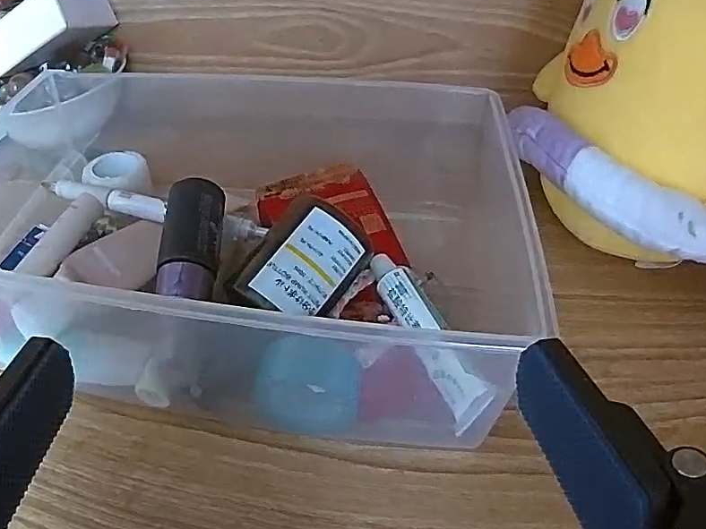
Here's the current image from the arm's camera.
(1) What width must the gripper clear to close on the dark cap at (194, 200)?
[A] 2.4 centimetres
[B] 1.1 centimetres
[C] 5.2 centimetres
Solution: A
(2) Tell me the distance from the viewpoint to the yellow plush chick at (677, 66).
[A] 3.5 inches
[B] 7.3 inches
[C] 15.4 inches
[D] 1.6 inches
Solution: B
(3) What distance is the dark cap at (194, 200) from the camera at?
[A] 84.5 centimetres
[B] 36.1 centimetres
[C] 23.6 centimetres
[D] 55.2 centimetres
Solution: C
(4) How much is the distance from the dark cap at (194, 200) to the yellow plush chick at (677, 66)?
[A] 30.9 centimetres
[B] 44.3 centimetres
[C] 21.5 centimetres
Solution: C
